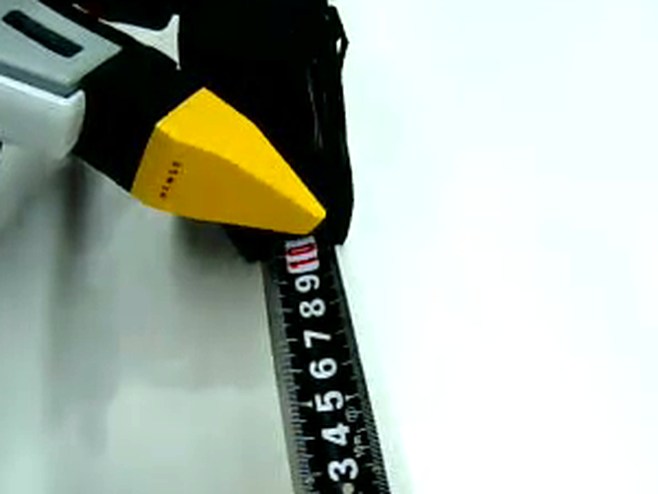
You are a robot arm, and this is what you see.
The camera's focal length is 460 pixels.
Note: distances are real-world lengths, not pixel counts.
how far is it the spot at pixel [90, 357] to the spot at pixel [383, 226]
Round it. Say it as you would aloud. Twelve centimetres.
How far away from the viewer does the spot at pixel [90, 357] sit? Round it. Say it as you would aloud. Fifteen centimetres.
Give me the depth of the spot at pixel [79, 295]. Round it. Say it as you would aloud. Sixteen centimetres.
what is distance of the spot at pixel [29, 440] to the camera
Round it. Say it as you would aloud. Thirteen centimetres.
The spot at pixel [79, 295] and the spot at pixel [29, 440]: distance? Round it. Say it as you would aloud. Six centimetres.
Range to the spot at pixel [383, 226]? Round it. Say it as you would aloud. Seventeen centimetres.
